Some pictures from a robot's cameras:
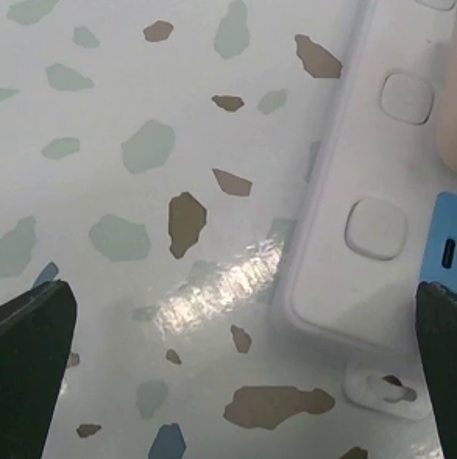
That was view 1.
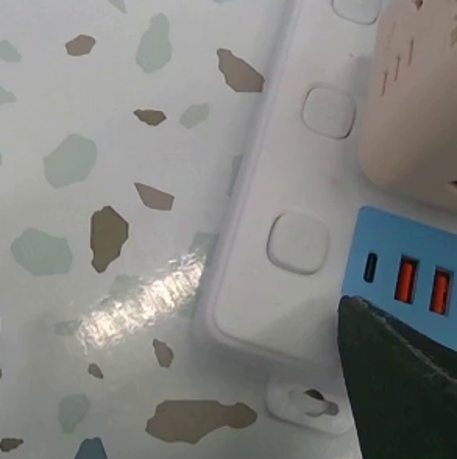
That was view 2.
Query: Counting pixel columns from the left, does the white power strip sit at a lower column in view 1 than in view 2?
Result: no
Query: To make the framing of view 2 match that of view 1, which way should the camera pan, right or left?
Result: left
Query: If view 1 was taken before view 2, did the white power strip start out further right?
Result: yes
